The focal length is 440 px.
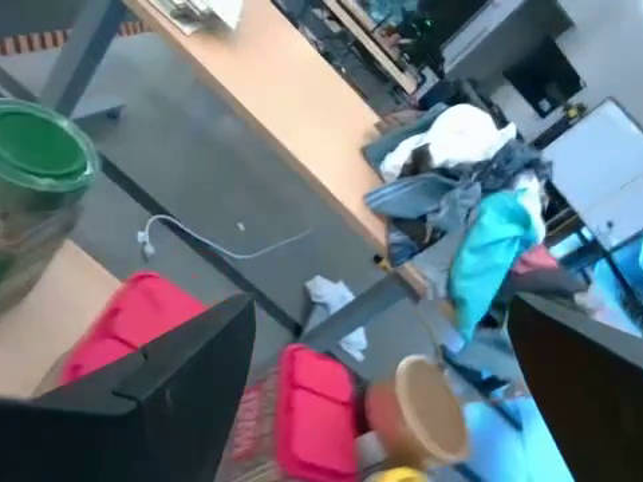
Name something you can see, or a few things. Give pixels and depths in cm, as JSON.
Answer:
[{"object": "green-lidded jar", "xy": [7, 201], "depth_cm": 15.5}, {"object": "tan-lidded jar", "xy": [429, 407], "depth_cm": 22.9}]

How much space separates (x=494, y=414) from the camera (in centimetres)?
255.6

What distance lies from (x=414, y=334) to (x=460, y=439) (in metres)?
2.30

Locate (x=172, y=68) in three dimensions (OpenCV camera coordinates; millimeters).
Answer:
(-791, -914, 2328)

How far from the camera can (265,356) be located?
1604mm

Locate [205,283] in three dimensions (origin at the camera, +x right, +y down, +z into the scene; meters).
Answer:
(-0.423, 0.154, 1.616)

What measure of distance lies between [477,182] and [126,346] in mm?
987

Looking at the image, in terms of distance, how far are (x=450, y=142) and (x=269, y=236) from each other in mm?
1158

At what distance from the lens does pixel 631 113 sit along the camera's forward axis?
345.6cm

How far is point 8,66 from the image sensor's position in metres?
1.56

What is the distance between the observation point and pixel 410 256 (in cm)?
98.8

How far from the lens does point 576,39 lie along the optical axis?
3.40 m

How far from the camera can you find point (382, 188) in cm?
101.6

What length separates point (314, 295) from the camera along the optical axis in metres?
1.95

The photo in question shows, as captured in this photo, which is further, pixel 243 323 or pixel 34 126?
pixel 34 126

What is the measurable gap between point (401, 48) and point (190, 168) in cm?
174.1

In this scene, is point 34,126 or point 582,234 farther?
point 582,234
